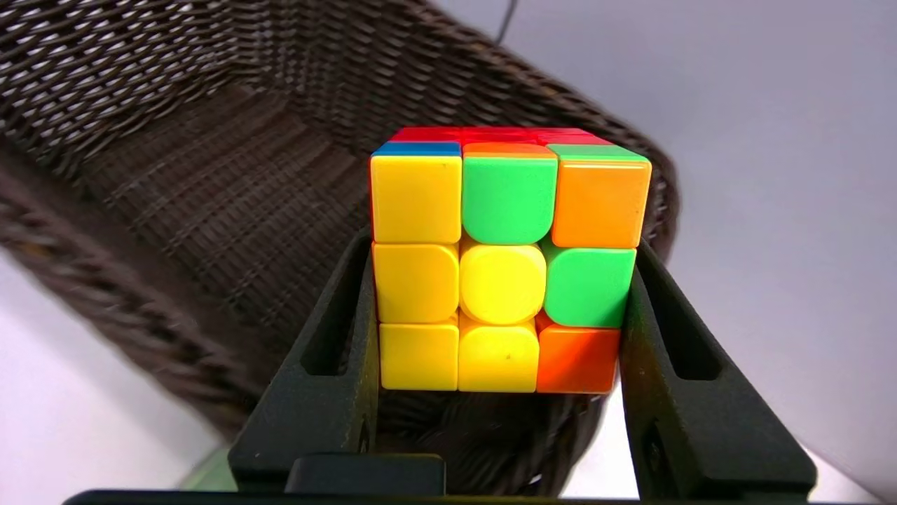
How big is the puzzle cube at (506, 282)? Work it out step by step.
Physical size ≈ 2.0 cm
Edges: (459, 280), (545, 284)
Size in the image = √((545 − 459)² + (284 − 280)²) = 86 px
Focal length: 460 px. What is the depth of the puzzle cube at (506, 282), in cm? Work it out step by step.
Depth = focal length × physical size ÷ size in the image = 460 × 2.0 ÷ 86 = 10.7 cm
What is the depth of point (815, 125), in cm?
17.4
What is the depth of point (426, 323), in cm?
11.1
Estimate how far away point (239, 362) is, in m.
0.119
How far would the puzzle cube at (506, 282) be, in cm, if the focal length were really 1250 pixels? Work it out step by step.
Depth = focal length × physical size ÷ size in the image = 1250 × 2.0 ÷ 86 = 29.1 cm
